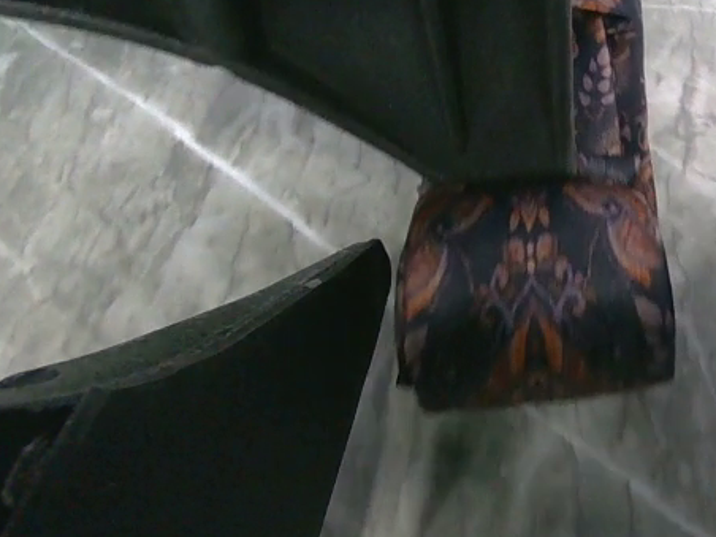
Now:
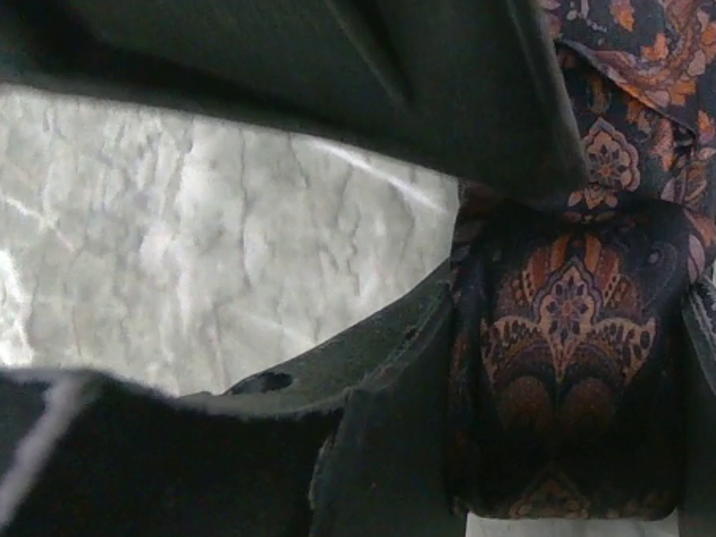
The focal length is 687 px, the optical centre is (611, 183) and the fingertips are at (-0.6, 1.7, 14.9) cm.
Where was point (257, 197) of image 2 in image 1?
[243, 280]
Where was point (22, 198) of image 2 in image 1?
[7, 239]
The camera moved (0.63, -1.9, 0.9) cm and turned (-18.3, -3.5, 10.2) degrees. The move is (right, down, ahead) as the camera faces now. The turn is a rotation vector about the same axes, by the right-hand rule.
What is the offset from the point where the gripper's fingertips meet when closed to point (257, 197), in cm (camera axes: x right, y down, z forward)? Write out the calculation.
In image 1: (243, 280)
Lens distortion: small
Without the rotation = (243, 280) rotated by (18.3, 3.5, -10.2) degrees = (301, 118)
Shift in y = 118 - 197 = -79 px
Pixels from centre = 118 - 183 = -65 px
Depth = (focal length * move down - pixels from centre * move ahead) / shift = (687 * (-1.9) - (-65) * 0.9) / (-79) = (-1305.3 - (-58.5)) / (-79) = -1246.8 / (-79) = 15.8 cm
Right of the camera = (x - centre x) * depth / focal length = (257 - 611) * 15.8 / 687 = -8.1 cm
Down from the camera = (y - centre y) * depth / focal length = (197 - 183) * 15.8 / 687 = 0.3 cm
From the fingertips = (right, down, depth) - fingertips = (-8.1, 0.3, 15.8) - (-0.6, 1.7, 14.9) = (-7.5, -1.4, 0.9) cm
Would closing now pinch that exact spot? no
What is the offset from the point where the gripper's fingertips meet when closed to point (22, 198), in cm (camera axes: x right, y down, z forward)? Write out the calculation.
In image 1: (7, 239)
Lens distortion: small
Without the rotation = (7, 239) rotated by (18.3, 3.5, -10.2) degrees = (76, 120)
Shift in y = 120 - 198 = -78 px
Pixels from centre = 120 - 183 = -63 px
Depth = (focal length * move down - pixels from centre * move ahead) / shift = (687 * (-1.9) - (-63) * 0.9) / (-78) = (-1305.3 - (-56.7)) / (-78) = -1248.6 / (-78) = 16.0 cm
Right of the camera ≈ -13.9 cm
Down from the camera ≈ 0.4 cm
From the fingertips = (right, down, depth) - fingertips = (-13.9, 0.4, 16.0) - (-0.6, 1.7, 14.9) = (-13.3, -1.3, 1.1) cm
Would closing now pinch that exact spot? no
